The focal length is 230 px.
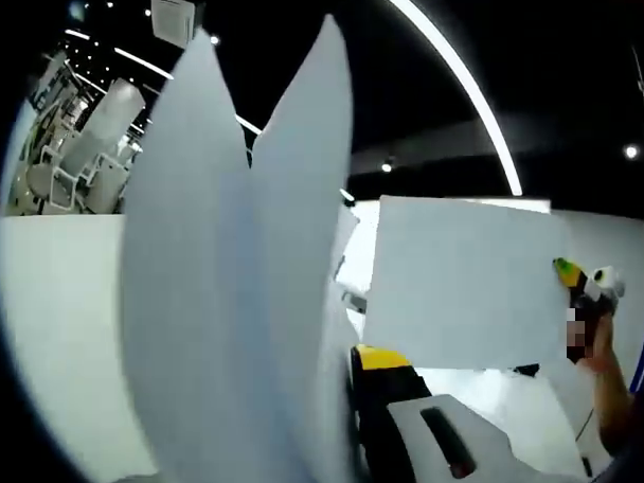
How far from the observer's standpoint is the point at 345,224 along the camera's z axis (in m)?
1.654

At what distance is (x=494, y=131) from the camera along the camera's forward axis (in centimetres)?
138.1

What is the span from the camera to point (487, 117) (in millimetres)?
1299

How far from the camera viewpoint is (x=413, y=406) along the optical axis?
52 millimetres

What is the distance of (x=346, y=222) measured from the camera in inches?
65.25
